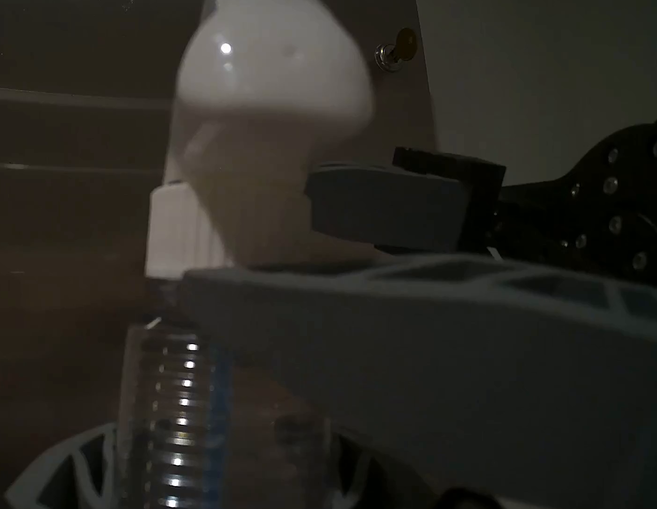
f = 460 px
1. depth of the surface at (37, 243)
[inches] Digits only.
8.4
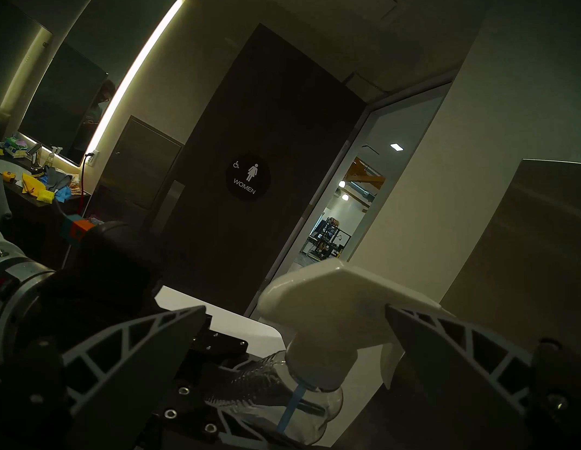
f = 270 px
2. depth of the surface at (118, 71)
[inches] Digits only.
65.3
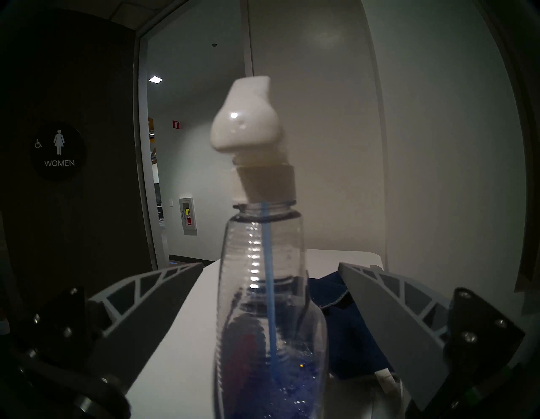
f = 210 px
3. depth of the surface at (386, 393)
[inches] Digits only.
6.6
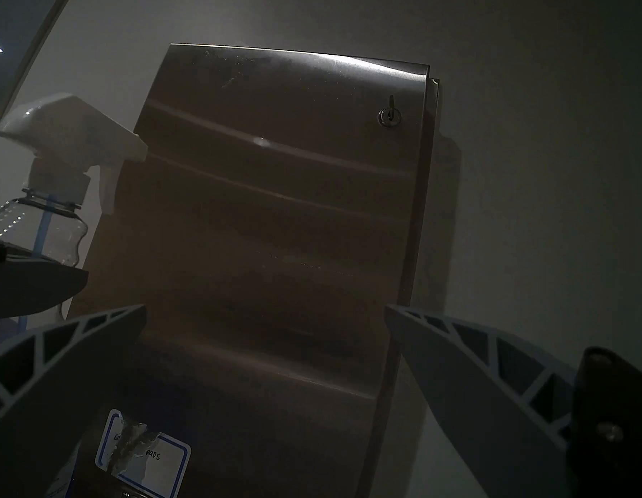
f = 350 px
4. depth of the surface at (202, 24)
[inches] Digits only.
17.4
